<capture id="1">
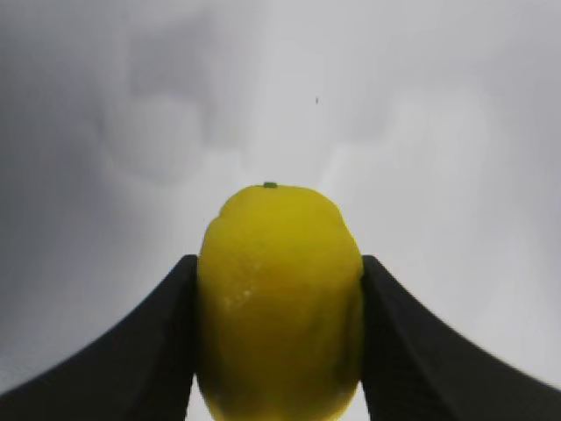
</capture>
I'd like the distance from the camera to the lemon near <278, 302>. The depth of the lemon near <278, 302> is 3.7 in.
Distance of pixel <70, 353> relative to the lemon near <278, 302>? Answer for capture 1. The segment joining the lemon near <278, 302> and pixel <70, 353> has a length of 5.8 in.
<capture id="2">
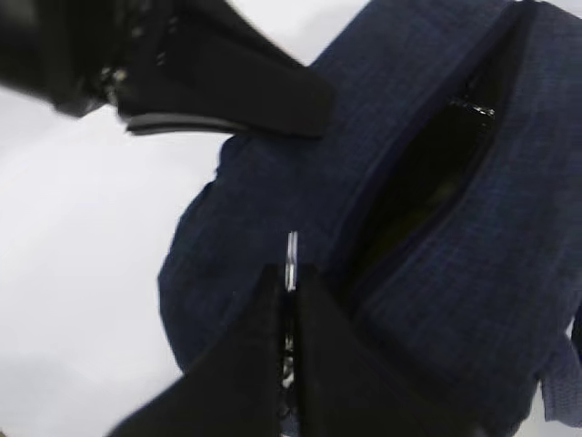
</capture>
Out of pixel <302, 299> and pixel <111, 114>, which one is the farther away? Between pixel <302, 299> and pixel <111, 114>, the more distant from the lens is pixel <111, 114>.
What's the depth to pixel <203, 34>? Pixel <203, 34> sits 6.6 in from the camera.
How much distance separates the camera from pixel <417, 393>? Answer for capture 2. Pixel <417, 393> lies at roughly 2.6 in from the camera.
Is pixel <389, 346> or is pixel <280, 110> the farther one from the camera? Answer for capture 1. Of the two, pixel <389, 346> and pixel <280, 110>, the farther is pixel <280, 110>.
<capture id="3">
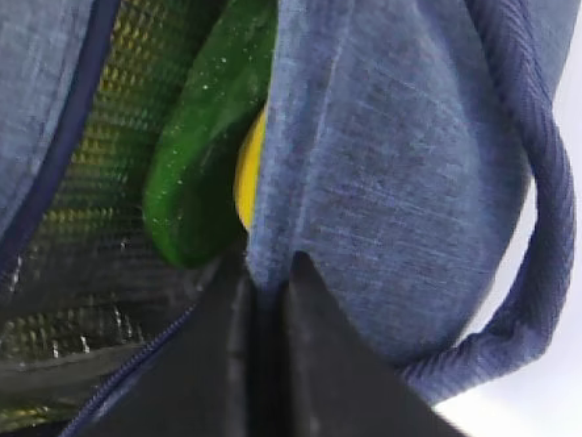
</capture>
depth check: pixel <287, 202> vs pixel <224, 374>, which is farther Depth comparison of pixel <287, 202> and pixel <224, 374>: the farther is pixel <287, 202>.
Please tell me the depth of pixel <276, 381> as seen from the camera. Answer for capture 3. Pixel <276, 381> appears at a camera distance of 4.1 in.
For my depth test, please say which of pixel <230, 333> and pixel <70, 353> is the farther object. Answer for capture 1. Depth comparison of pixel <230, 333> and pixel <70, 353>: the farther is pixel <70, 353>.
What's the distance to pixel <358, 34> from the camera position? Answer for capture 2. Relative to the camera, pixel <358, 34> sits at a depth of 7.7 in.
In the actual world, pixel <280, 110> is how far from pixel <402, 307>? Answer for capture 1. The direct distance between pixel <280, 110> and pixel <402, 307> works out to 5.1 in.
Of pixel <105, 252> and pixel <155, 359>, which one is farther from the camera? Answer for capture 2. From the camera's viewpoint, the farther of pixel <155, 359> and pixel <105, 252> is pixel <105, 252>.
